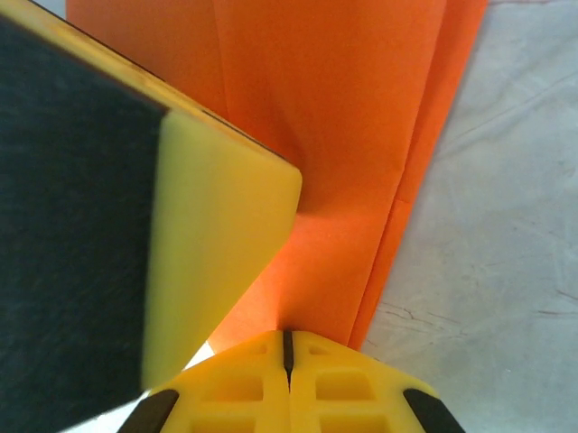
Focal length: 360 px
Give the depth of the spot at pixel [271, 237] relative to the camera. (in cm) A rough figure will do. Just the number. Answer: 6
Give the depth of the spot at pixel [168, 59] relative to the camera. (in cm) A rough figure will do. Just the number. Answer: 8
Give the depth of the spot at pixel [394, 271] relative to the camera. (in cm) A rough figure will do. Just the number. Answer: 7
